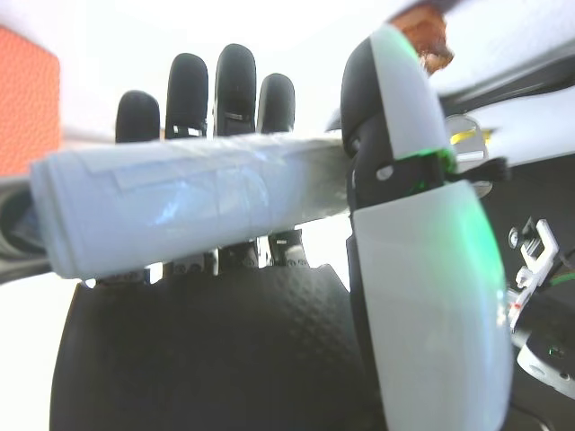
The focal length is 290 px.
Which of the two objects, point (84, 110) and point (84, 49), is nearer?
point (84, 49)

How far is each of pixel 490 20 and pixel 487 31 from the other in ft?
0.040

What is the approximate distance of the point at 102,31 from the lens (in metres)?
0.176

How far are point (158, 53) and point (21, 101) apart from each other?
9.6 centimetres

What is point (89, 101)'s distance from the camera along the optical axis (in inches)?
10.16

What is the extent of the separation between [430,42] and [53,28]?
0.241 m

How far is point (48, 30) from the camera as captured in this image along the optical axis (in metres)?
0.168

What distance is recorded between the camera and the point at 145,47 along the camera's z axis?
19.5 centimetres

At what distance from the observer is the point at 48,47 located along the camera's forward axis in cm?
18.2

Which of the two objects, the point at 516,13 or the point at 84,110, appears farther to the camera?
the point at 84,110

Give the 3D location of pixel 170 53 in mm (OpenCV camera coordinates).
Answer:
(-88, -132, 205)

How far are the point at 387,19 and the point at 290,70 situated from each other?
86 mm

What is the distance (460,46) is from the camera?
0.696ft

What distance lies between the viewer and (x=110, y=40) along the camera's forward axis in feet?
0.606

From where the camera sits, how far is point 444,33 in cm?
18.1

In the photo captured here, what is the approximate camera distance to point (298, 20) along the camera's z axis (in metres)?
0.182

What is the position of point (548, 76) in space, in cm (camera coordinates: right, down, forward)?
(21.1, -12.6, 21.7)

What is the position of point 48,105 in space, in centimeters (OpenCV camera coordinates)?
(-17.1, -9.0, 19.3)

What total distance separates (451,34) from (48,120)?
29.7 centimetres

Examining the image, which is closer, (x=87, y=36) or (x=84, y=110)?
(x=87, y=36)

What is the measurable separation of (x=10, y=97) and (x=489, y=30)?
0.328m
